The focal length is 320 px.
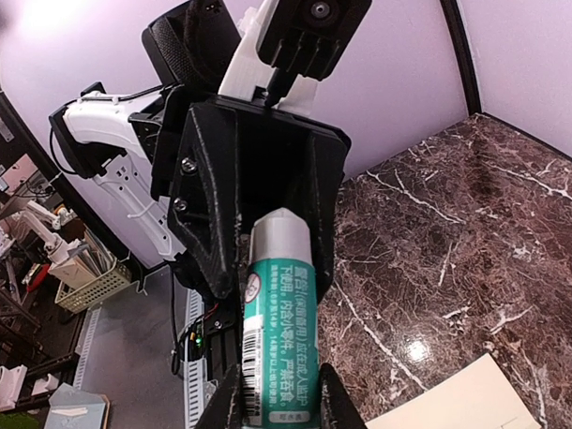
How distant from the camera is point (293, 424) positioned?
0.062m

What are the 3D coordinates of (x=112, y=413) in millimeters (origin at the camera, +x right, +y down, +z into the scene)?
(-341, 394, 485)

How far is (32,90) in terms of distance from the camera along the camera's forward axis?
51.7cm

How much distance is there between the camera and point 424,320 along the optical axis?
1.321 feet

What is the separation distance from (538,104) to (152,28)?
70.7 centimetres

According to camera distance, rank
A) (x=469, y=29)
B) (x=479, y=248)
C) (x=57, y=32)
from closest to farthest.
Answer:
(x=479, y=248) < (x=57, y=32) < (x=469, y=29)

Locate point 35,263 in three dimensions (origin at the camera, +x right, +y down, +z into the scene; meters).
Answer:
(-2.267, 0.448, 2.272)

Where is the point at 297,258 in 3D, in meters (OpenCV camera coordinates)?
(0.004, 0.013, 0.097)

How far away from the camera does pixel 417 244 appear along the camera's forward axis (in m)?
0.506

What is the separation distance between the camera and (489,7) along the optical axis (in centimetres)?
48.5

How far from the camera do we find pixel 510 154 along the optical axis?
0.547m

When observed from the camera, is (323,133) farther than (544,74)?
No

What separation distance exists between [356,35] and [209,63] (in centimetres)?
54.5

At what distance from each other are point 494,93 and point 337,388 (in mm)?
825

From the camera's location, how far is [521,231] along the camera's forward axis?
1.369 ft

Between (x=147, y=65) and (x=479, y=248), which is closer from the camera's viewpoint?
(x=479, y=248)

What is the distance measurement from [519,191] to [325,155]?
1.709ft

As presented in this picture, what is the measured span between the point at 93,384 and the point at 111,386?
7.0 centimetres

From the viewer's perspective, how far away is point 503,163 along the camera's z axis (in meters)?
0.538

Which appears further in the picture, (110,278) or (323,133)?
(110,278)

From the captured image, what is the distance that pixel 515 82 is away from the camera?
1.780 ft

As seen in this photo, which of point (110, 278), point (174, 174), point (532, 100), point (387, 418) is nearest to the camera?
point (174, 174)

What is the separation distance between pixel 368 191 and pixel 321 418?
0.630 meters
